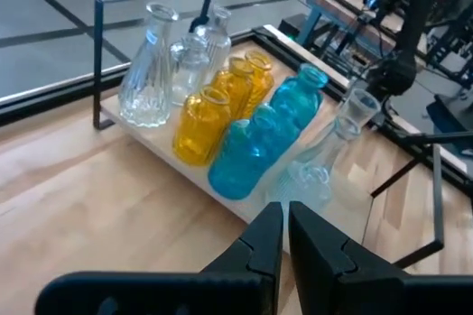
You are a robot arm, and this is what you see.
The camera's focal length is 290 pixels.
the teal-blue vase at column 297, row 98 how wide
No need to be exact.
Best guess: 6 cm.
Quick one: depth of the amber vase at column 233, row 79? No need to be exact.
Close to 37 cm.
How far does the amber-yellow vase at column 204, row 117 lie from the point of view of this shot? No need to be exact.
Around 34 cm.
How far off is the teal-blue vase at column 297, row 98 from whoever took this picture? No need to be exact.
Approximately 41 cm.
